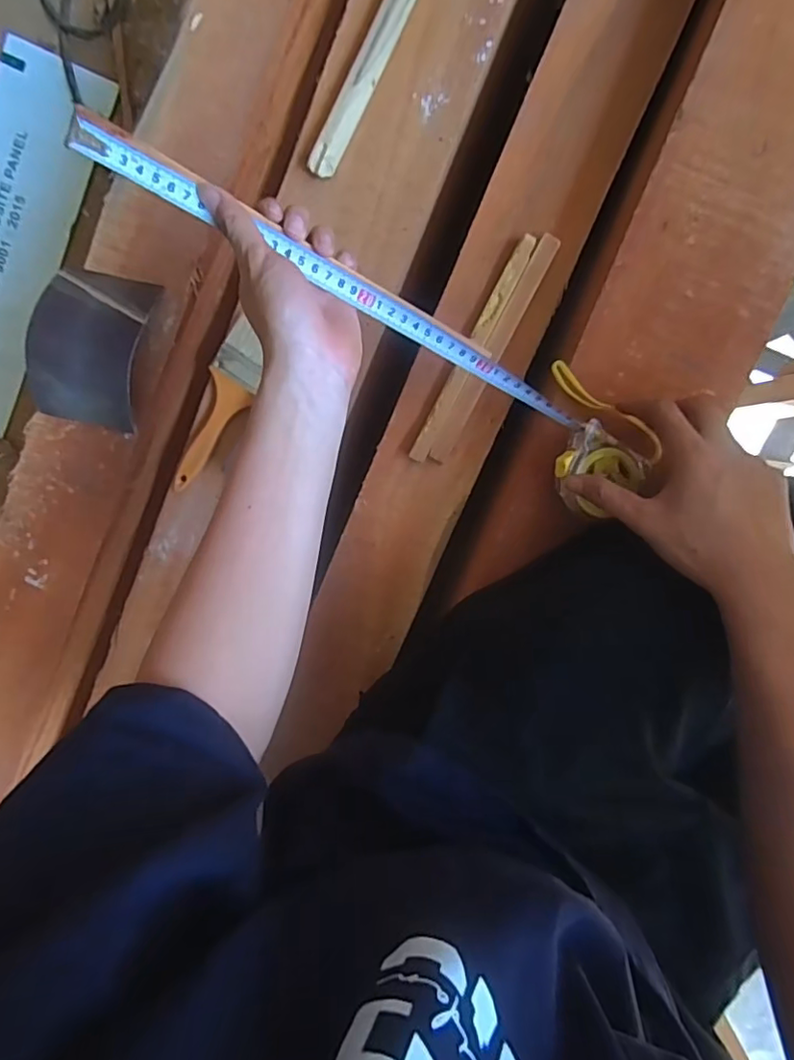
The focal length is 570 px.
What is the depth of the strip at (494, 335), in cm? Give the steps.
Endpoints: (543, 235), (427, 460)
Real size ≈ 23.0 cm
Size in the image = √((543 - 427)² + (460 - 235)²) = 253 px
Depth = focal length · real size / size in the image = 570 · 23.0 / 253 = 51.8 cm
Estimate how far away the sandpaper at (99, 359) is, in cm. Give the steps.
Endpoints: (102, 274), (72, 421)
Real size ≈ 14.1 cm
Size in the image = √((102 - 72)² + (421 - 274)²) = 150 px
Depth = focal length · real size / size in the image = 570 · 14.1 / 150 = 53.6 cm
